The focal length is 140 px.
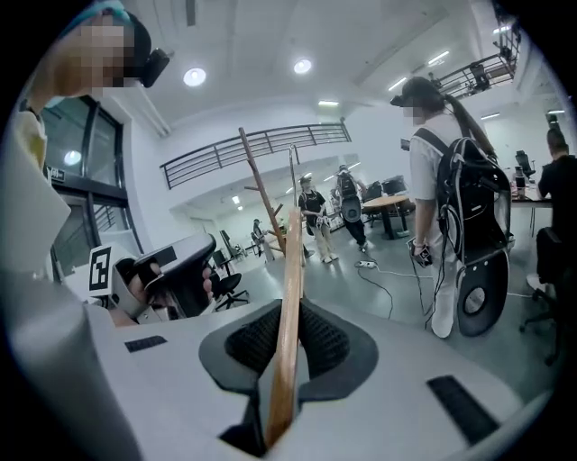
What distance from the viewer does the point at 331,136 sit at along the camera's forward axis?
4.244 m

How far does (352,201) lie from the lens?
217.7 cm

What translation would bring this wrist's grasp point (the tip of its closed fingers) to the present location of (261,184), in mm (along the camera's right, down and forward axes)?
(-174, -332, 637)

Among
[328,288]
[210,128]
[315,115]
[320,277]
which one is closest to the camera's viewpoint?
[328,288]

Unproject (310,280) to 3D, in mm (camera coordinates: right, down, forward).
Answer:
(296, 795, 2181)

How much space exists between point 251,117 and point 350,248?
4.836 m

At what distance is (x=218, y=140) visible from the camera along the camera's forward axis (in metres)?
3.272

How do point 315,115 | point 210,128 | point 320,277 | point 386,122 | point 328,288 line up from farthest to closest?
point 315,115 → point 210,128 → point 386,122 → point 320,277 → point 328,288

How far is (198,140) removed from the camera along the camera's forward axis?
3.094m

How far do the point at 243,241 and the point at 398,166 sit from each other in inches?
325.89

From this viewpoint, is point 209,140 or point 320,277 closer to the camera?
point 320,277

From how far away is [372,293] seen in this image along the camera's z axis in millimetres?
1340

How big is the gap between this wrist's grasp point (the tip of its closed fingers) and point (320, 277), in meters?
2.192

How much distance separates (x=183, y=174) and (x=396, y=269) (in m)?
5.160

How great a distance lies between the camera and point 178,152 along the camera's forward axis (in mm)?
2951

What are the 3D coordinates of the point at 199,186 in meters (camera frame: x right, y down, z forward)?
(-2.482, -1.227, 3.125)

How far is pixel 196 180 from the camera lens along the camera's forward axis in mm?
3089

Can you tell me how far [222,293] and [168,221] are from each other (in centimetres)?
248.1

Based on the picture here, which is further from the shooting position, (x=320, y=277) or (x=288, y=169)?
(x=288, y=169)

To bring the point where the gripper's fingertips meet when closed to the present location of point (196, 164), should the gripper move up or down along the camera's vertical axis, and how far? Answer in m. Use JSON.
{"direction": "up", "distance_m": 1.983}

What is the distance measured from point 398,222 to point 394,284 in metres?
2.265

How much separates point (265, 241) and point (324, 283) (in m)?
2.860

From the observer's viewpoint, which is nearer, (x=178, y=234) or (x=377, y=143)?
(x=178, y=234)

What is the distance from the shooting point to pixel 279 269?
3.190 meters

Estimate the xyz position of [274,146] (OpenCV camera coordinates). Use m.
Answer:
(-0.555, -2.641, 3.729)

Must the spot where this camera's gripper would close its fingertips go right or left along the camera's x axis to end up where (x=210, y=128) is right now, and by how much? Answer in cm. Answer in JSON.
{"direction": "left", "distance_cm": 248.4}

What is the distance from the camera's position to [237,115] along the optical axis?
11.034 feet
